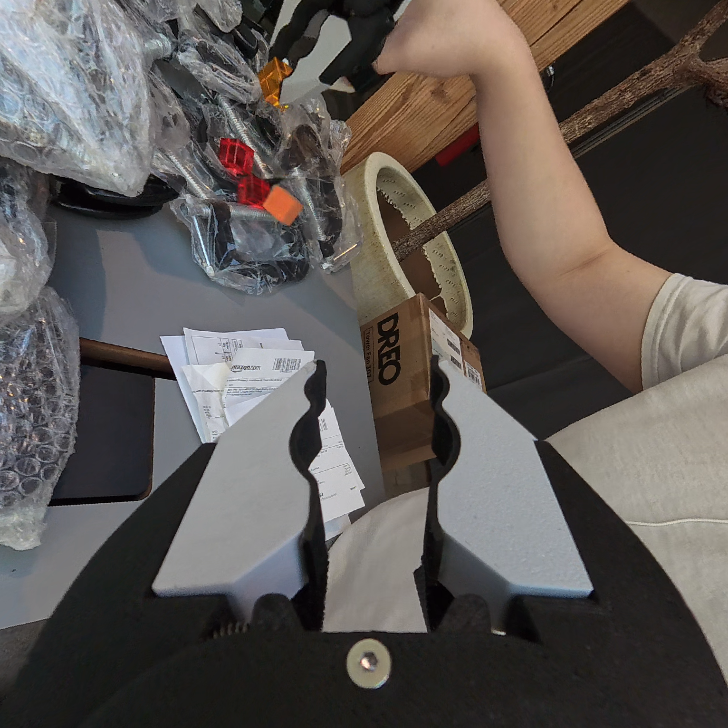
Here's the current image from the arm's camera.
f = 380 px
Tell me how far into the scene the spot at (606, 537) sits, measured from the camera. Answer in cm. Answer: Maybe 6.5 cm.
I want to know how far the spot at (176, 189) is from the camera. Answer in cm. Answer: Maybe 35.4 cm.
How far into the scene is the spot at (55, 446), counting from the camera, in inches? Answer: I'd say 8.1 in.
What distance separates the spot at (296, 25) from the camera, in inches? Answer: Roughly 13.6 in.
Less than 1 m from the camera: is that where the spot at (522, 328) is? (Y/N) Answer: N.
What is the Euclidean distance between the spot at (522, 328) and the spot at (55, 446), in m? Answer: ~2.032 m
